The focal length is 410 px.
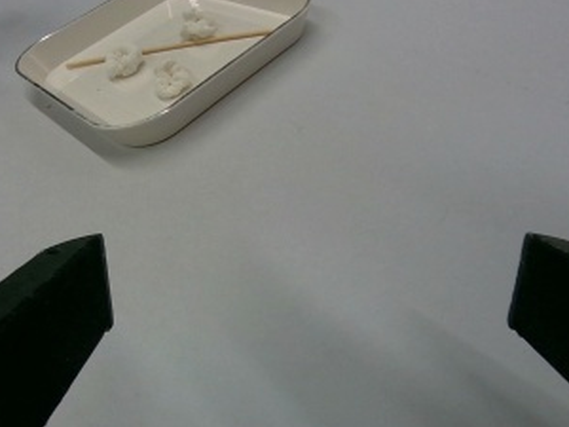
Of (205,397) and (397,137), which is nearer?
(205,397)

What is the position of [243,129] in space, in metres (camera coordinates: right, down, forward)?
(-0.020, -0.041, 0.200)

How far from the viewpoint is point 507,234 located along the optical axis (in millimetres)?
140

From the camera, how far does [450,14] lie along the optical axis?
0.23 metres

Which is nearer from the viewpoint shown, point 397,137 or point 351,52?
point 397,137

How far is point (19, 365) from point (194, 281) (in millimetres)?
89

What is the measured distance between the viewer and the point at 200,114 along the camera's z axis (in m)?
0.21

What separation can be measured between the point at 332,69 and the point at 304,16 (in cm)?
3.7

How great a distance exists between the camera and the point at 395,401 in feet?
0.37

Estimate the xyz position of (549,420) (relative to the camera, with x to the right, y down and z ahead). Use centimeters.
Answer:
(6.6, 5.2, 10.4)

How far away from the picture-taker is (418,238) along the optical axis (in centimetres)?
14.5

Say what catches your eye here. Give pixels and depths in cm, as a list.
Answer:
- skewer (169,48): 26.1 cm
- tray (154,133): 19.6 cm

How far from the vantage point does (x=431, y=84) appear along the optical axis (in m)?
0.20

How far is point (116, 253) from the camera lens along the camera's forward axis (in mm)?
164

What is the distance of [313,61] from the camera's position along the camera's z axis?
228mm

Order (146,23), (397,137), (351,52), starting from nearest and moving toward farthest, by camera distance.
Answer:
(397,137) → (351,52) → (146,23)

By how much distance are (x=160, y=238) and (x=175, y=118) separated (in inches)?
2.56

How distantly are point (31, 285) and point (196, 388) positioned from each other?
0.07 metres
